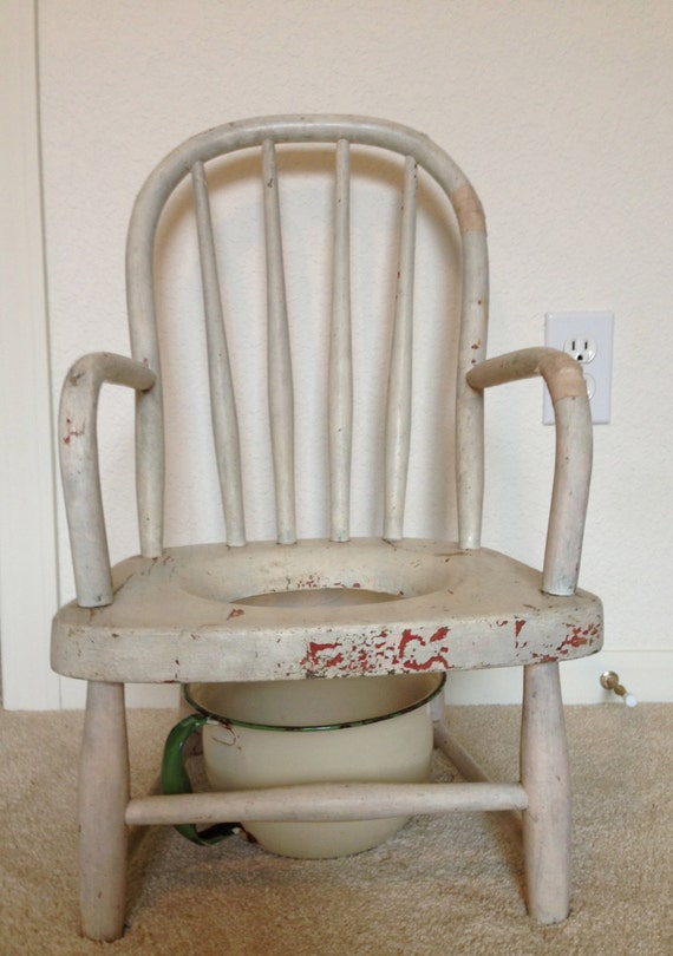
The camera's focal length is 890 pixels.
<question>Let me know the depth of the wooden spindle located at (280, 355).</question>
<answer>77.8 centimetres.</answer>
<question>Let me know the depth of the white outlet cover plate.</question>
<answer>88.7 centimetres.</answer>
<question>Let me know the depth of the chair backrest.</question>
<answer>77.7 centimetres.</answer>
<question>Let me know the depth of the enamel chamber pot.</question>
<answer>62.4 centimetres.</answer>
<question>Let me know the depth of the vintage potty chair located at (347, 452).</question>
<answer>78.4 centimetres.</answer>
